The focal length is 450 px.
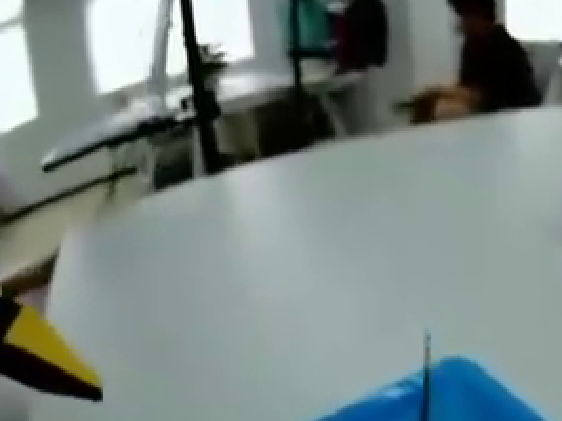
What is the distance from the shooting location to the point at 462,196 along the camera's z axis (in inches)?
19.61

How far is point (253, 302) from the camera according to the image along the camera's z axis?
1.212ft

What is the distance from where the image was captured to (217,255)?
463 mm

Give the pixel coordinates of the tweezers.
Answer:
(426, 394)

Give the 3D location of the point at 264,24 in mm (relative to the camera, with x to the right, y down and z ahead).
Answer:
(-248, -1744, 3991)

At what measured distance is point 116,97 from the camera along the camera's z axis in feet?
12.908

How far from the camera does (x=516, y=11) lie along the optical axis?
4.026m

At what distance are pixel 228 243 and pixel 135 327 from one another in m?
0.153

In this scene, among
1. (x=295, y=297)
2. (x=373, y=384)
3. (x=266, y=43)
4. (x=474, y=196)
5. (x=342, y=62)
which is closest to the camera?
(x=373, y=384)

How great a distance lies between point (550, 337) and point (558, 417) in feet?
0.243

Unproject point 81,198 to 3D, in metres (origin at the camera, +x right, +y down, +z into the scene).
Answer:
(-1.963, -0.162, 4.048)

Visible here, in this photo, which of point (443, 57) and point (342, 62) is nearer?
point (342, 62)

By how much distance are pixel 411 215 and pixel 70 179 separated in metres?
4.302

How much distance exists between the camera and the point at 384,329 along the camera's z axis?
30.1 cm

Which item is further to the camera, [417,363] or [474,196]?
[474,196]

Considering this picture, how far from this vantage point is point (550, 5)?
4.060 meters

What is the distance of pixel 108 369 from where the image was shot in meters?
0.318

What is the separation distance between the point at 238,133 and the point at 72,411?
8.469ft
